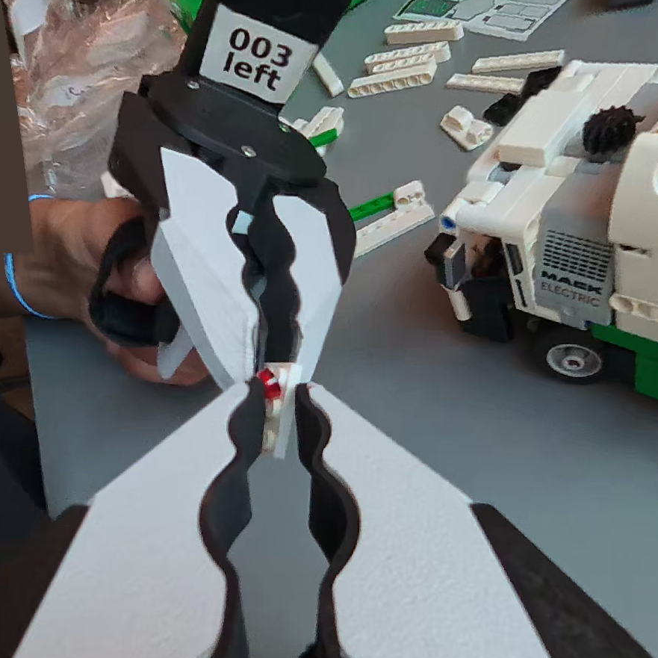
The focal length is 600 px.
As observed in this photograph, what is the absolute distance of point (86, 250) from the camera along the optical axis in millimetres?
257

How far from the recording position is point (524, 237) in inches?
7.39

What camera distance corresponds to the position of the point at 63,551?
79 mm

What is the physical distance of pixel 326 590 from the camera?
7.5cm

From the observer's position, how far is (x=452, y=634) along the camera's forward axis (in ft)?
0.227

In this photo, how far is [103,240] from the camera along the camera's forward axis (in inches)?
9.51

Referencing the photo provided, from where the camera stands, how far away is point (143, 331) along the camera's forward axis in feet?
0.734

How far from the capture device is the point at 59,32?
49.6cm

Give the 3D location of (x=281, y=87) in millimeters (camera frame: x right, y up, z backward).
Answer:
(-21, 93, -268)

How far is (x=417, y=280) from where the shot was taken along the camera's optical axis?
29.8cm
